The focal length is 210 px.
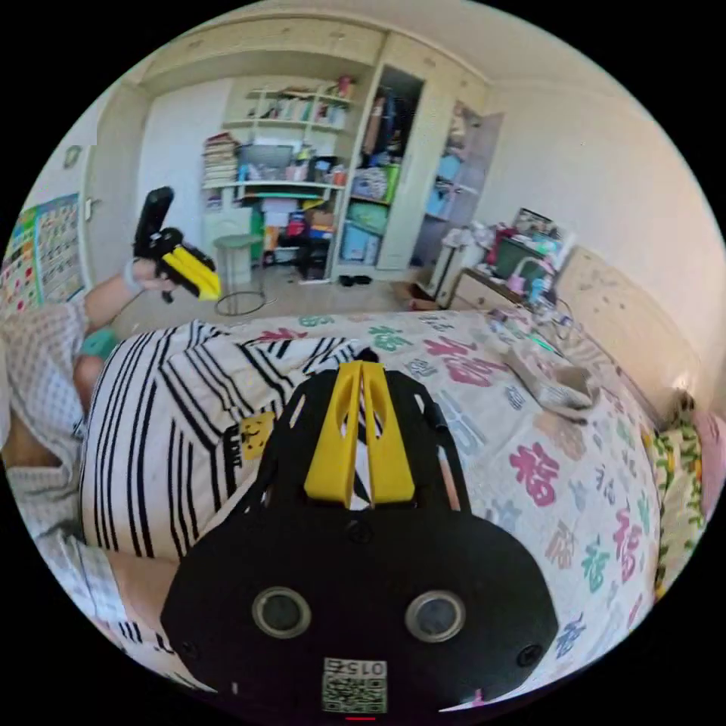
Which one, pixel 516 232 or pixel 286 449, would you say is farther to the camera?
pixel 516 232

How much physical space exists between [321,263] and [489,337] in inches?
65.08

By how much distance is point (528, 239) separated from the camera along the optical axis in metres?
1.124

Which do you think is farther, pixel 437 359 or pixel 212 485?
pixel 437 359

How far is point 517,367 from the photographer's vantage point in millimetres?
489

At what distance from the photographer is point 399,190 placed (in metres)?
1.540

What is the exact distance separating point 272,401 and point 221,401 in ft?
0.296

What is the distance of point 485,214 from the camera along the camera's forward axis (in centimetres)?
157.7

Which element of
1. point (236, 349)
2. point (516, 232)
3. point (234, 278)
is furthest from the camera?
point (234, 278)

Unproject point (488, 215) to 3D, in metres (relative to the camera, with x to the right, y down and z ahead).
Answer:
(1.260, -1.482, 1.553)

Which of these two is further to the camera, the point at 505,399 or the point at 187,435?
the point at 505,399

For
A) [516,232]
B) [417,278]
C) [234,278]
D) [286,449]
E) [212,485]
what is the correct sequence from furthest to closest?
[417,278], [234,278], [516,232], [212,485], [286,449]

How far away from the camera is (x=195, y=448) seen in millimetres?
241

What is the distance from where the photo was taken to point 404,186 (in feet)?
4.992

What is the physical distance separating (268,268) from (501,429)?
2426 mm

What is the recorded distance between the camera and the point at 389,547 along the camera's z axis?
0.133ft

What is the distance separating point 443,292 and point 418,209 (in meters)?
0.930

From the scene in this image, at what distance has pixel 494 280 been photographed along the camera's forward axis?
1.309 metres

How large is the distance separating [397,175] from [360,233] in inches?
26.87

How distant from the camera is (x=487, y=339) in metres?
0.653

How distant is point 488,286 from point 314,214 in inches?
59.68

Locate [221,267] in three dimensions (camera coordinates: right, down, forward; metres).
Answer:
(-1.205, -0.858, 1.487)

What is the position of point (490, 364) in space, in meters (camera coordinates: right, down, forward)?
(0.358, -0.006, 0.525)
